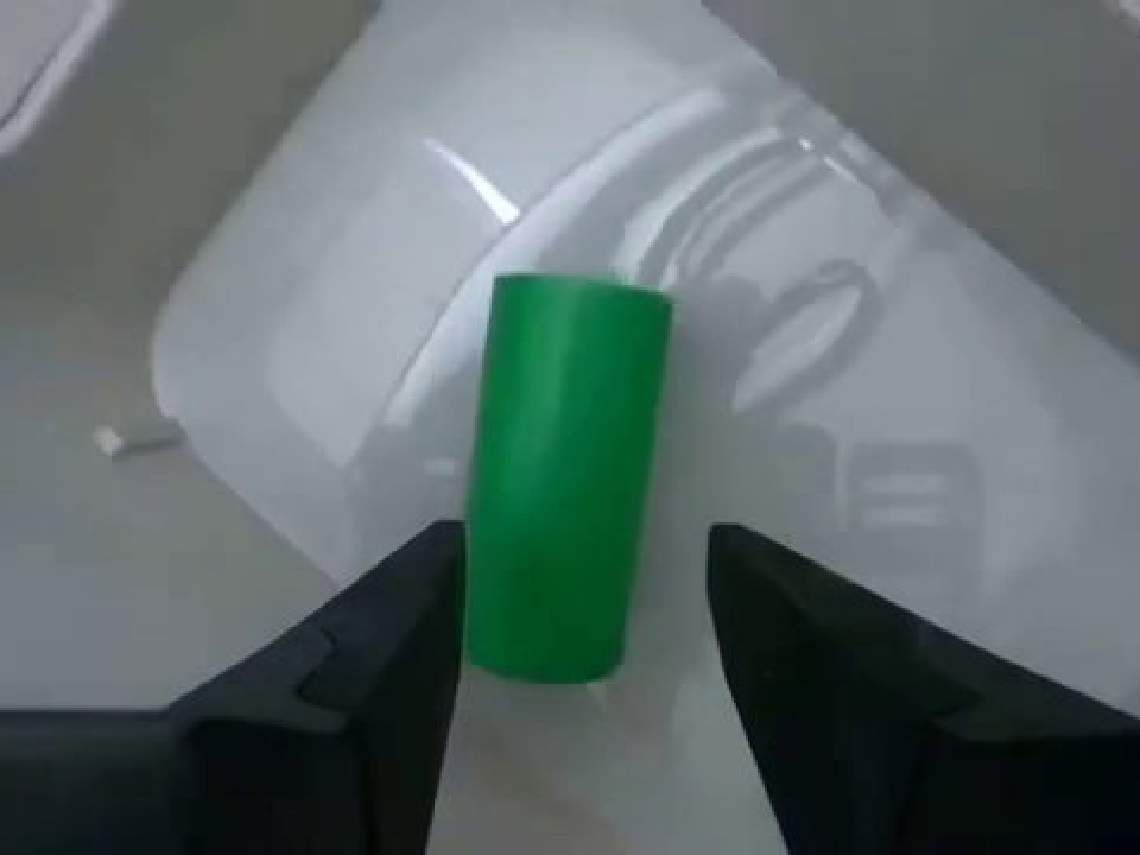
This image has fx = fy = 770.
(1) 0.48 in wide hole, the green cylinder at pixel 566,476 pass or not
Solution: no
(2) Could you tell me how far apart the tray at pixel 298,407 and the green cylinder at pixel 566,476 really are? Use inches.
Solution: Close to 2.4 in.
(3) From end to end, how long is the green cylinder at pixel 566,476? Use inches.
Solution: Around 2.5 in, longest side.
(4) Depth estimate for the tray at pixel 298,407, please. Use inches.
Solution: The tray at pixel 298,407 sits about 5.9 in away.
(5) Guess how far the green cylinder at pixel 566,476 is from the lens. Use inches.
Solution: 4.7 in or so.
